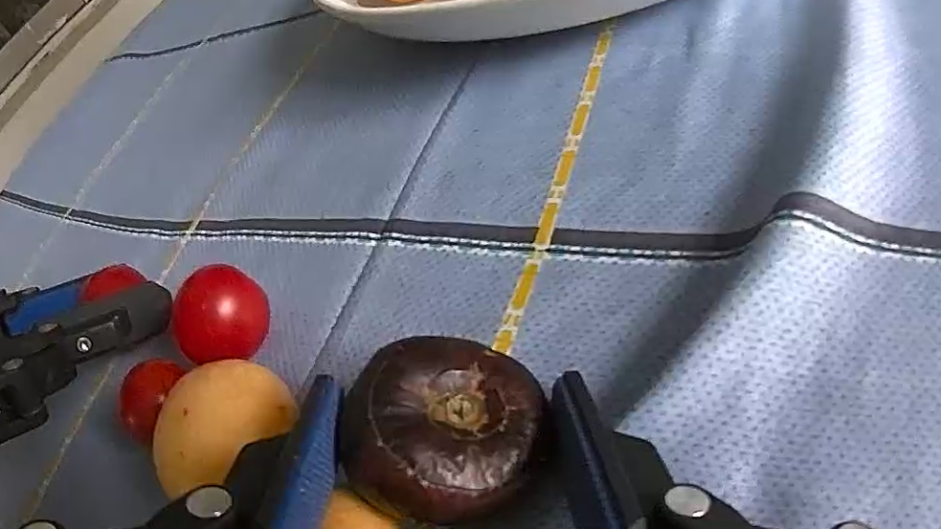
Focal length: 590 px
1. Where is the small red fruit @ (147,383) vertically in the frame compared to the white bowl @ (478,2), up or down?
down
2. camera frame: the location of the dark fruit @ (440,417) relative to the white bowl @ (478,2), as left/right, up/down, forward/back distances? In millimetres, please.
left: 11; down: 112; back: 66
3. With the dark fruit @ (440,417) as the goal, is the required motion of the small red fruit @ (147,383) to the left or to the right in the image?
right
